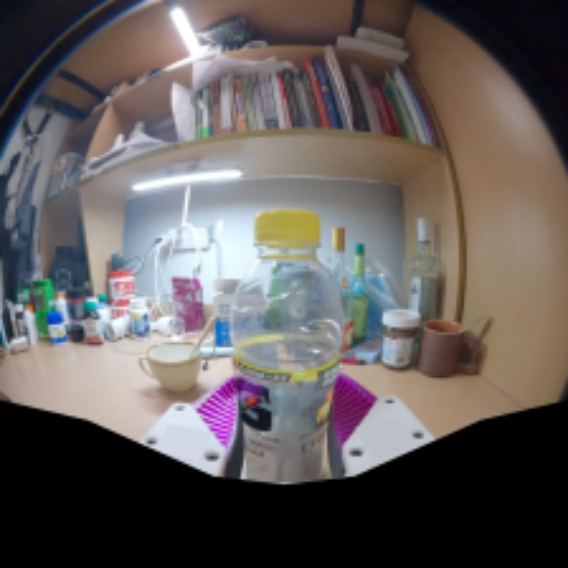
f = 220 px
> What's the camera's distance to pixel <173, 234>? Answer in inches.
27.6 in
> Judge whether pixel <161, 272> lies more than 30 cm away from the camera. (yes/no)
yes
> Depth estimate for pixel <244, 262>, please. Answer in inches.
30.1 in
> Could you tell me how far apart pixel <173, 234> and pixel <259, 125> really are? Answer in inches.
19.1 in
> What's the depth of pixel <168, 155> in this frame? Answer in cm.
39.1 cm
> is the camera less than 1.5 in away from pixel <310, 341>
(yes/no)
no
